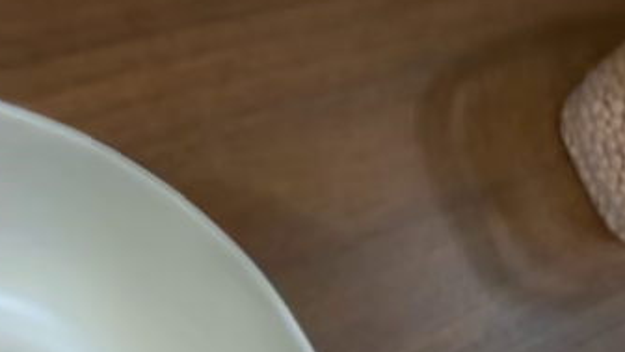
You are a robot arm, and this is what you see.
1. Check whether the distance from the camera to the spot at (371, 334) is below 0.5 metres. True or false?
True
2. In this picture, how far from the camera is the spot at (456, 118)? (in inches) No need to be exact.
Approximately 10 inches.
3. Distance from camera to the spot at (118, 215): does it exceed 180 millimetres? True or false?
False
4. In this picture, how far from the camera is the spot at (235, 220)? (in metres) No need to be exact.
I'd estimate 0.21 metres.
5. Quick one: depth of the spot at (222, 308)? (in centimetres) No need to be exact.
The depth is 12 centimetres.
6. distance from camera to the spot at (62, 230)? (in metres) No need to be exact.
About 0.12 metres from the camera.
